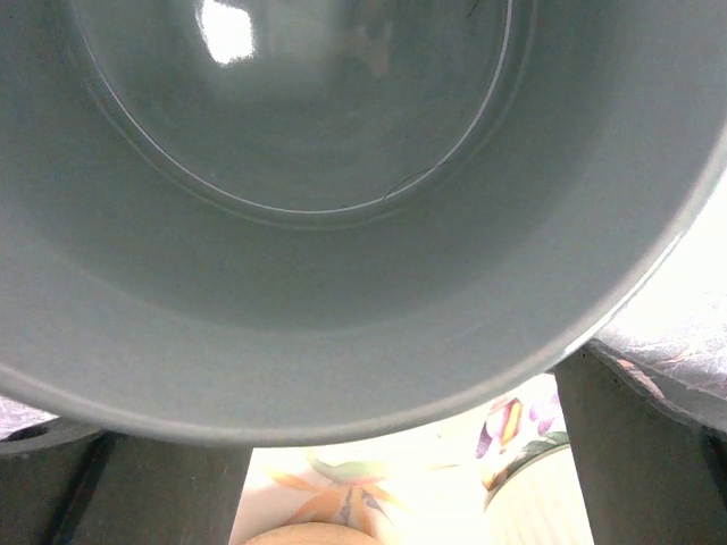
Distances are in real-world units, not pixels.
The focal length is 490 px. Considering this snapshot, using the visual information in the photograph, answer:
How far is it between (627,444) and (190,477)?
0.09 metres

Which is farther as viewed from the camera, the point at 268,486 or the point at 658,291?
the point at 268,486

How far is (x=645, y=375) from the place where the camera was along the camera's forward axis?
9.6 centimetres

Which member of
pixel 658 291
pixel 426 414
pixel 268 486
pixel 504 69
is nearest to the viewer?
pixel 426 414

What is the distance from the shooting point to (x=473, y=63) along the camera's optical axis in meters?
0.12

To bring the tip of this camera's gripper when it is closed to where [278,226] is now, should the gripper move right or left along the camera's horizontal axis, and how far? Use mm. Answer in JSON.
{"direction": "left", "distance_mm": 36}

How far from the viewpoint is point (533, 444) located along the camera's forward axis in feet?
0.64

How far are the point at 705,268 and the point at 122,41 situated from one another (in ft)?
0.61

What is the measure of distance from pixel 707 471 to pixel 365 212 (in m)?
0.10

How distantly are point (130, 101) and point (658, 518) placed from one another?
0.458ft

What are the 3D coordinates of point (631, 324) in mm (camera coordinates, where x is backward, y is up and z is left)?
(-172, -19, -99)

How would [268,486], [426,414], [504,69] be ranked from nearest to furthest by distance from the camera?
[426,414]
[504,69]
[268,486]

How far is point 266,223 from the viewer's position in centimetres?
13.4

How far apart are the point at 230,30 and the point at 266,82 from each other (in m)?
0.01

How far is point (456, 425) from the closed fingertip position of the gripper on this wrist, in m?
0.06

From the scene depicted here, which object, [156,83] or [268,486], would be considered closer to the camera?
[156,83]

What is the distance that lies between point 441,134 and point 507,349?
0.08m

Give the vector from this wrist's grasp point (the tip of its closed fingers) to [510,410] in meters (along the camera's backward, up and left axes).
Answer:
(-0.033, -0.033, -0.042)

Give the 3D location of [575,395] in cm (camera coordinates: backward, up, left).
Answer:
(-12.2, -3.2, -5.5)

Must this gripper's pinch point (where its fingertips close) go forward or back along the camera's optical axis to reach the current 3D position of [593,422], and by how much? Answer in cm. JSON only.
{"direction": "back", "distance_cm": 4.0}

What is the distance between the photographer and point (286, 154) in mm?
130

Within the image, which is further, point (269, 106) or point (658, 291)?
point (658, 291)

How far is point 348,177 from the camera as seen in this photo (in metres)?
0.13

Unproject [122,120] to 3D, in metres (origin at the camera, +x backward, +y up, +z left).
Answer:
(-0.121, 0.036, 0.056)

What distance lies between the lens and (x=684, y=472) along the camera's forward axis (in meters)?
0.07

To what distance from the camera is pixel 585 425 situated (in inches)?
4.52

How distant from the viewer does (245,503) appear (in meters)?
0.19
